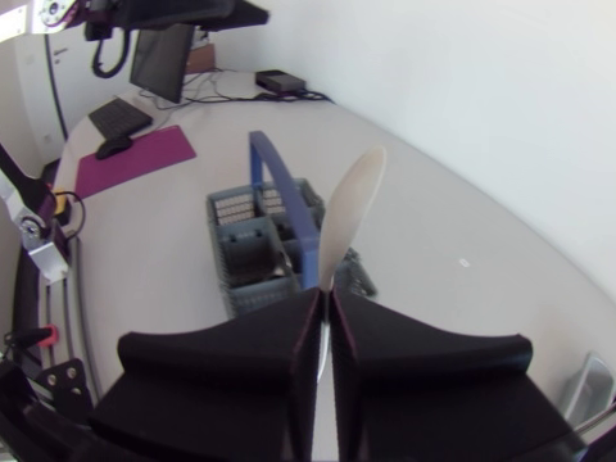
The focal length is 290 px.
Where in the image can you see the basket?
[267,243]

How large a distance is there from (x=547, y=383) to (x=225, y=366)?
1.666 feet

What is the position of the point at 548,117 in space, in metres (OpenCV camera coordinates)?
(0.522, -0.244, 0.438)

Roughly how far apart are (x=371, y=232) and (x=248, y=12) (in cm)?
42.6

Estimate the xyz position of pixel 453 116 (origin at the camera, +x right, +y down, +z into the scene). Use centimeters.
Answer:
(37.8, -30.0, 65.3)

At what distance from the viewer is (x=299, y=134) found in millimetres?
807

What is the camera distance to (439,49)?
1.954ft

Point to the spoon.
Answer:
(348,212)

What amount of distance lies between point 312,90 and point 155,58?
26.07 inches

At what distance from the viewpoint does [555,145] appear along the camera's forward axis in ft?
1.478

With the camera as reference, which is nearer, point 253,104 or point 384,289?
point 384,289

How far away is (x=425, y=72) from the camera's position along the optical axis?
2.185ft

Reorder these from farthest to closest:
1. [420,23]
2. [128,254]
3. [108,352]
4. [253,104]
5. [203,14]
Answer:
[253,104] > [420,23] > [128,254] > [108,352] > [203,14]

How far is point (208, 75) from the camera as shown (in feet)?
4.278

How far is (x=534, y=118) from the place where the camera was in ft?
1.542

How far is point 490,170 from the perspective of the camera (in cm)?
62.1

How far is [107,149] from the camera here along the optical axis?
0.662 m

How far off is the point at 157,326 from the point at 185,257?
0.133 metres

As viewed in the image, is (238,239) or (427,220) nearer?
(238,239)
